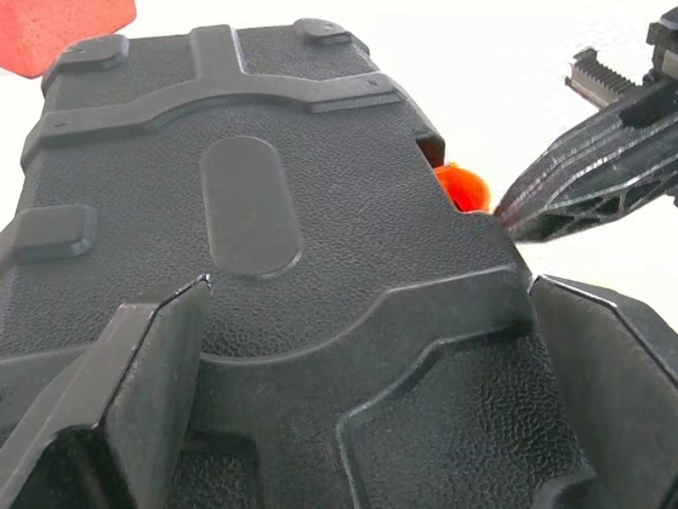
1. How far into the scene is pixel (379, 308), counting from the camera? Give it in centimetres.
10.8 centimetres
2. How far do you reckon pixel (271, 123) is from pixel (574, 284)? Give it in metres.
0.108 metres
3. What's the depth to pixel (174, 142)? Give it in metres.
0.148 metres
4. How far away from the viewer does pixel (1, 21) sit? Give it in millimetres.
281 millimetres
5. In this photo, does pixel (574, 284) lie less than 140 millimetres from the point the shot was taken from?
Yep
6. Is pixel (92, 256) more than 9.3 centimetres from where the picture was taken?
Yep
